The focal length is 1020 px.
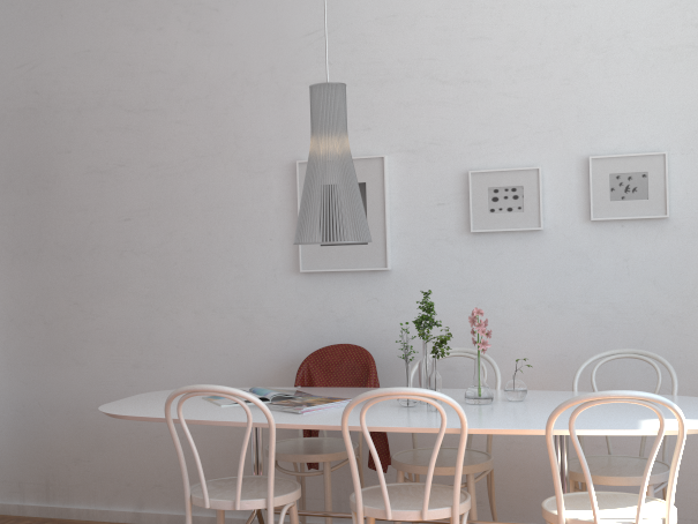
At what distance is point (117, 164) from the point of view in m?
5.13

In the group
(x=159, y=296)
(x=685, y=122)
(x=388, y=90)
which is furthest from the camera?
(x=159, y=296)

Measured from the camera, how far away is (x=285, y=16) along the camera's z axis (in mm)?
4869

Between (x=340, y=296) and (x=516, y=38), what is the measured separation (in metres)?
1.40

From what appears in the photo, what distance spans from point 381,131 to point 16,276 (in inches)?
82.6

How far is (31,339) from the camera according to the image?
17.3 feet

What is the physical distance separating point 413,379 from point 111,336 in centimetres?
158

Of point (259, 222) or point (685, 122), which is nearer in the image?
point (685, 122)

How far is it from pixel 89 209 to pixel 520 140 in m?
2.19

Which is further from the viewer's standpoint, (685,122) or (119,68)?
(119,68)

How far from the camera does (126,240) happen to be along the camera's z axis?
5.12m

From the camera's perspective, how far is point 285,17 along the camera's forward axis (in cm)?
487

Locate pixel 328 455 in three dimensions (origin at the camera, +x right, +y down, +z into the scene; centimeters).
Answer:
(-9, 79, 419)

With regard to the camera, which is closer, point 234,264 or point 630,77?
point 630,77

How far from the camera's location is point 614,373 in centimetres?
448

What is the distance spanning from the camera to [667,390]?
174 inches

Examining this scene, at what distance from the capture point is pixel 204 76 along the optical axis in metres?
4.99

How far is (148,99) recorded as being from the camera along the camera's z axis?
16.7 feet

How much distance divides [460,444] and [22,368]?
2935mm

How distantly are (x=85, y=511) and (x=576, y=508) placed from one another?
2877mm

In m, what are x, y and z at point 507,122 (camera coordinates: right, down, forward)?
(0.69, -0.61, 4.59)

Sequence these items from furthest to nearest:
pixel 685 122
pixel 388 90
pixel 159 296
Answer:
pixel 159 296, pixel 388 90, pixel 685 122

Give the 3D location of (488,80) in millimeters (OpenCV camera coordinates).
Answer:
(616, -806, 4609)
